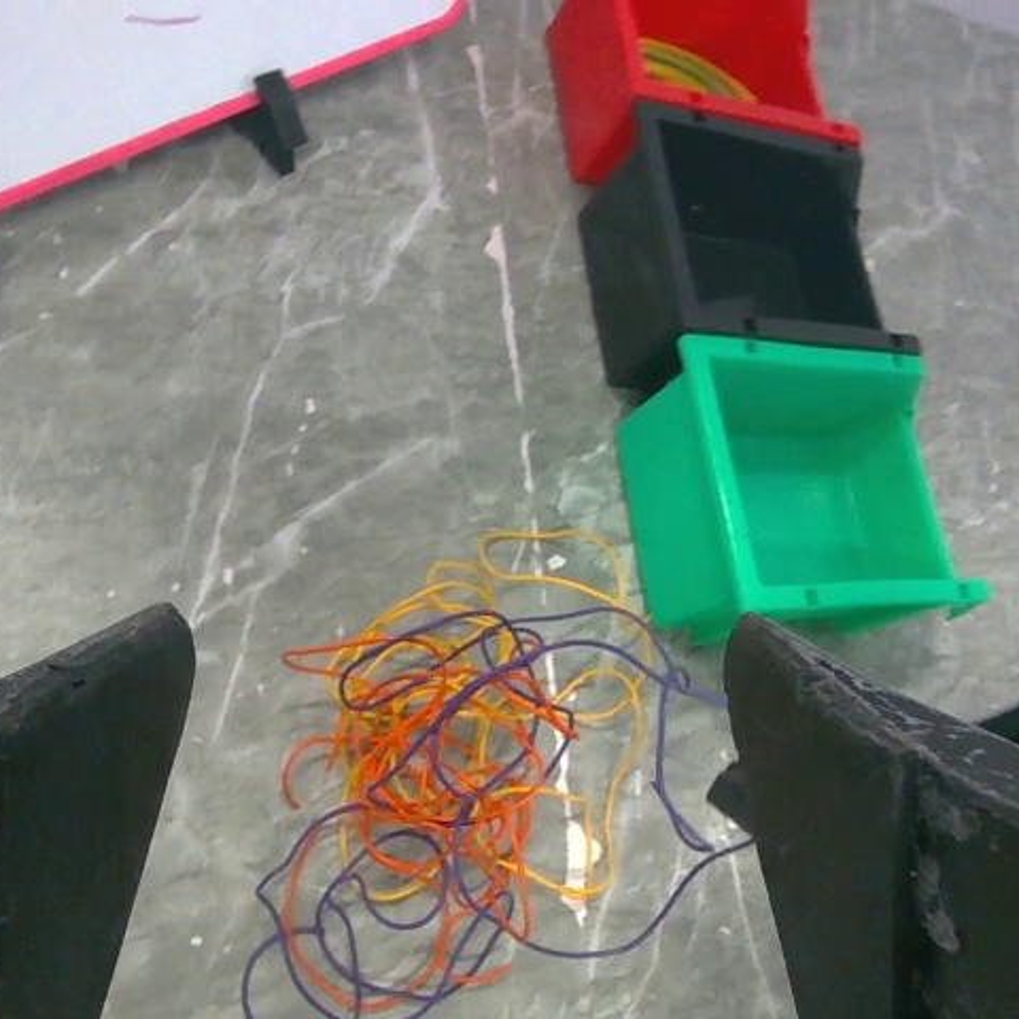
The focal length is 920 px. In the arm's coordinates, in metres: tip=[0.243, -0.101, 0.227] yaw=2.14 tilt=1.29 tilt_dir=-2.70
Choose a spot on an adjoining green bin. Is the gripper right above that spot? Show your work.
Adjoining green bin: pixel (784, 519)
Spot straight below the gripper: (233, 759)
Offset right in the image ≈ 0.265 m
Offset up in the image ≈ 0.136 m
Image right, in the arm's axes = (cos(yaw), sin(yaw)) = (cos(2.14), sin(2.14)) = (-0.539, 0.842)
Image up, in the arm's axes = (-sin(yaw), cos(yaw)) = (-0.842, -0.539)
Move = offset right × image right + offset up × image up = 0.265 × (-0.539, 0.842) + 0.136 × (-0.842, -0.539) = (-0.257, 0.150) m
Target = tip + move = (0.243, -0.101) + (-0.257, 0.150) = (-0.014, 0.049) m
Distance to move = √((-0.257)² + 0.150²) = 0.298 m
Lined up (within 0.02 m)? 0.298 ≥ 0.02, so no
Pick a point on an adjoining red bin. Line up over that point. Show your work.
Adjoining red bin: pixel (603, 90)
Spot straight below the gripper: (233, 759)
Offset right in the image ≈ 0.133 m
Offset up in the image ≈ 0.321 m
Image right, in the arm's axes = (cos(yaw), sin(yaw)) = (cos(2.14), sin(2.14)) = (-0.539, 0.842)
Image up, in the arm's axes = (-sin(yaw), cos(yaw)) = (-0.842, -0.539)
Move = offset right × image right + offset up × image up = 0.133 × (-0.539, 0.842) + 0.321 × (-0.842, -0.539) = (-0.342, -0.061) m
Target = tip + move = (0.243, -0.101) + (-0.342, -0.061) = (-0.099, -0.162) m
Distance to move = √((-0.342)² + (-0.061)²) = 0.347 m
Lined up already (within 0.02 m)? 0.347 ≥ 0.02, so no
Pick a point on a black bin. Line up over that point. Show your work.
Black bin: pixel (722, 253)
Spot straight below the gripper: (233, 759)
Offset right in the image ≈ 0.239 m
Offset up in the image ≈ 0.291 m
Image right, in the arm's axes = (cos(yaw), sin(yaw)) = (cos(2.14), sin(2.14)) = (-0.539, 0.842)
Image up, in the arm's axes = (-sin(yaw), cos(yaw)) = (-0.842, -0.539)
Move = offset right × image right + offset up × image up = 0.239 × (-0.539, 0.842) + 0.291 × (-0.842, -0.539) = (-0.374, 0.044) m
Target = tip + move = (0.243, -0.101) + (-0.374, 0.044) = (-0.131, -0.057) m
Distance to move = √((-0.374)² + 0.044²) = 0.377 m
Lined up already (within 0.02 m)? 0.377 ≥ 0.02, so no
